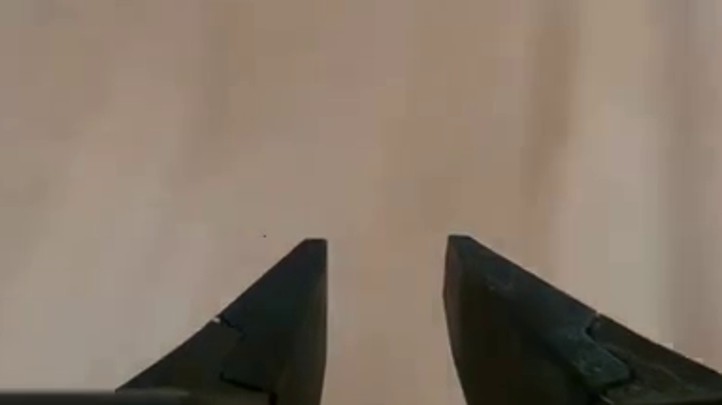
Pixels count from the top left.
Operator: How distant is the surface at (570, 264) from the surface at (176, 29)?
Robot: 146mm.
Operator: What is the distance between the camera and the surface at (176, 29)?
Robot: 192mm.
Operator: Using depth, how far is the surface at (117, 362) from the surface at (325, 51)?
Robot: 114mm.
